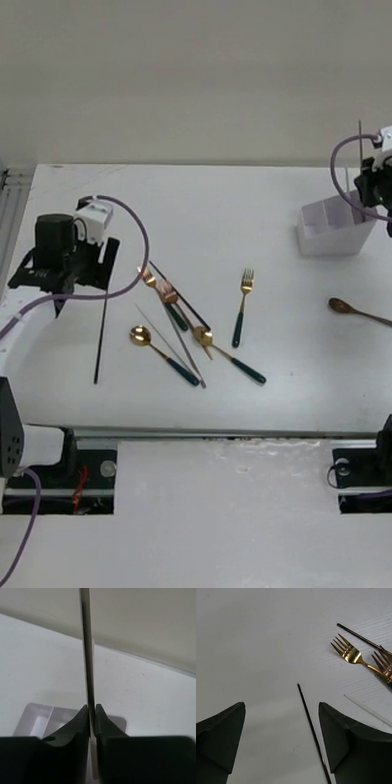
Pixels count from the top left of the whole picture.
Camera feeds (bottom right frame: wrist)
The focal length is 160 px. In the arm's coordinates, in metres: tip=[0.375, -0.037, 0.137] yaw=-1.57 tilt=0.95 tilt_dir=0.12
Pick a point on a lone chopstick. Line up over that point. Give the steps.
Lone chopstick: at (312, 730)
Spot straight below the gripper: (296, 700)
Gap right in the image ≈ 0.027 m
Gap up in the image ≈ -0.050 m
Image right, in the arm's axes = (cos(yaw), sin(yaw)) = (cos(-1.57), sin(-1.57)) = (0.001, -1.000)
Image up, in the arm's axes = (-sin(yaw), cos(yaw)) = (1.000, 0.001)
Move = gap right · image right + gap up · image up = 0.027 · (0.001, -1.000) + (-0.050) · (1.000, 0.001) = (-0.050, -0.027) m
New position = tip + move = (0.375, -0.037) + (-0.050, -0.027) = (0.325, -0.064) m
Length of the move = √((-0.050)² + (-0.027)²) = 0.057 m
Lined up to begin with (within 0.02 m)? 0.057 ≥ 0.02, so no
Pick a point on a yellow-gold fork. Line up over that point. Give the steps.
Yellow-gold fork: at (351, 653)
Spot straight below the gripper: (296, 700)
Gap right in the image ≈ 0.089 m
Gap up in the image ≈ 0.075 m
Image right, in the arm's axes = (cos(yaw), sin(yaw)) = (cos(-1.57), sin(-1.57)) = (0.001, -1.000)
Image up, in the arm's axes = (-sin(yaw), cos(yaw)) = (1.000, 0.001)
Move = gap right · image right + gap up · image up = 0.089 · (0.001, -1.000) + 0.075 · (1.000, 0.001) = (0.075, -0.089) m
New position = tip + move = (0.375, -0.037) + (0.075, -0.089) = (0.450, -0.126) m
Length of the move = √(0.075² + (-0.089)²) = 0.116 m
Lined up to begin with (within 0.02 m)? 0.116 ≥ 0.02, so no
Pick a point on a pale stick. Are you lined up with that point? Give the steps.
Pale stick: at (377, 715)
Spot straight below the gripper: (296, 700)
Gap right in the image ≈ 0.129 m
Gap up in the image ≈ -0.023 m
Image right, in the arm's axes = (cos(yaw), sin(yaw)) = (cos(-1.57), sin(-1.57)) = (0.001, -1.000)
Image up, in the arm's axes = (-sin(yaw), cos(yaw)) = (1.000, 0.001)
Move = gap right · image right + gap up · image up = 0.129 · (0.001, -1.000) + (-0.023) · (1.000, 0.001) = (-0.023, -0.129) m
New position = tip + move = (0.375, -0.037) + (-0.023, -0.129) = (0.352, -0.166) m
Length of the move = √((-0.023)² + (-0.129)²) = 0.131 m
Lined up (within 0.02 m)? 0.131 ≥ 0.02, so no
